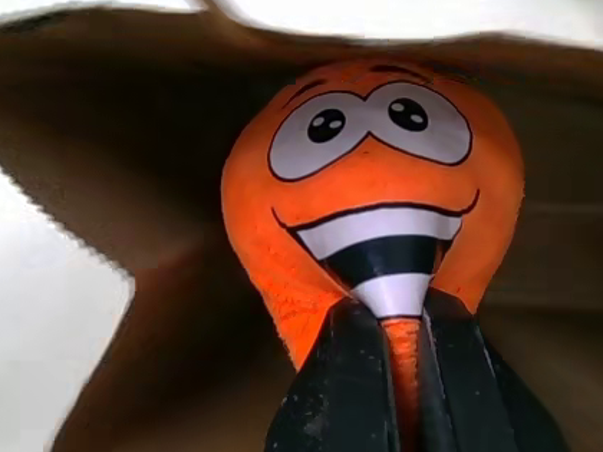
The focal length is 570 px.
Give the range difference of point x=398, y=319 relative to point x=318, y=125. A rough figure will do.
-2 cm
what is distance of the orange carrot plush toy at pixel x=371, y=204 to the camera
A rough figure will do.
9 cm
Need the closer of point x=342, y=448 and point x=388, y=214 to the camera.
Point x=342, y=448
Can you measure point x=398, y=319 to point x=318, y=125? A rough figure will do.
4 cm
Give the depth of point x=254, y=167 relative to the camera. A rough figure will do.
11 cm
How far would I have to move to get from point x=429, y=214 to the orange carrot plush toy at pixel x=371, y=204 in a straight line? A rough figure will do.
1 cm
